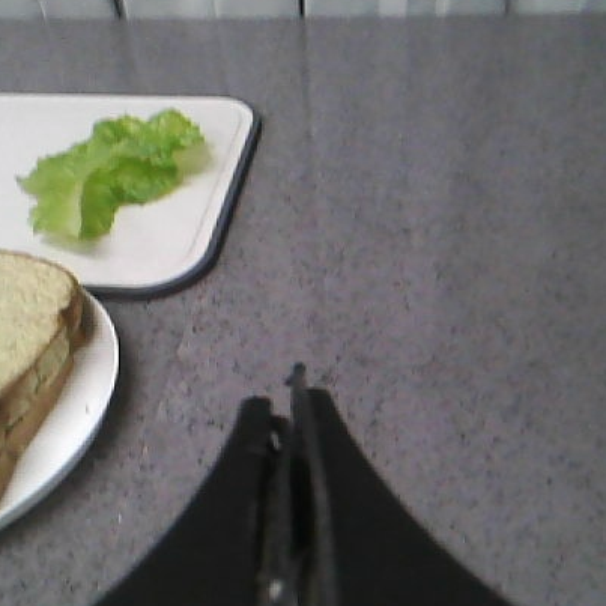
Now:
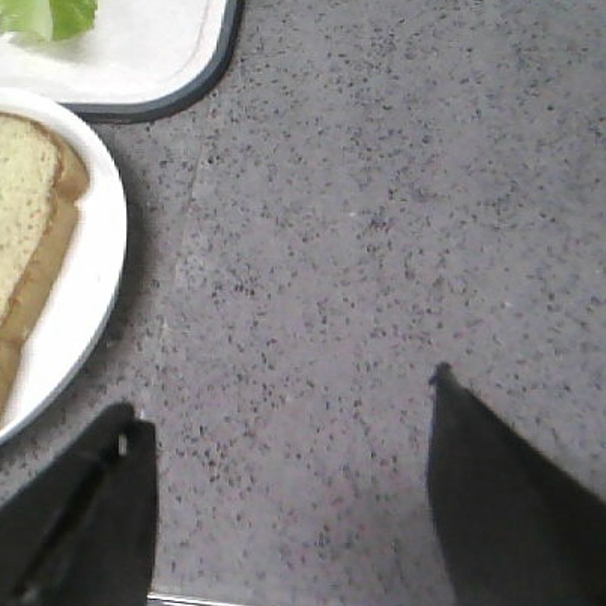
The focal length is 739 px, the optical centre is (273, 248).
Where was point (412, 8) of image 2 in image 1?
[358, 234]
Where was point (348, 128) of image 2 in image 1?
[305, 312]
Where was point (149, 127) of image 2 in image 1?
[146, 304]
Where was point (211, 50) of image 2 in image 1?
[202, 252]
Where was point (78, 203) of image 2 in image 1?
[76, 353]
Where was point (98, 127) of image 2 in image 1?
[104, 302]
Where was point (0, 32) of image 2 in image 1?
[35, 232]
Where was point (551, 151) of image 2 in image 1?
[462, 334]
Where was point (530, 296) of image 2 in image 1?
[445, 435]
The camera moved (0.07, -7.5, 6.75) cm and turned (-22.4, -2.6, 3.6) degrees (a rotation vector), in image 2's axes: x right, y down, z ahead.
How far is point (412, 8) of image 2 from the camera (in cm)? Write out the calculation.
In image 1: (358, 234)
Lens distortion: small
With the camera's turn undone = (358, 234) rotated by (22.4, 2.6, -3.6) degrees = (391, -81)
Shift in y = -81 - 8 = -89 px
Pixels from centre = -81 - 248 = -329 px
Depth = (focal length × move down - pixels from centre × move ahead) / shift = (739 × (-7.5) - (-329) × 6.75) / (-89) = (-5542.5 - (-2220.75)) / (-89) = -3321.75 / (-89) = 37.3 cm
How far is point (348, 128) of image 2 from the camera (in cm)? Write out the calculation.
In image 1: (305, 312)
Lens distortion: small
With the camera's turn undone = (305, 312) rotated by (22.4, 2.6, -3.6) degrees = (336, 12)
Shift in y = 12 - 128 = -116 px
Pixels from centre = 12 - 248 = -236 px
Depth = (focal length × move down - pixels from centre × move ahead) / shift = (739 × (-7.5) - (-236) × 6.75) / (-116) = (-5542.5 - (-1593)) / (-116) = -3949.5 / (-116) = 34.0 cm
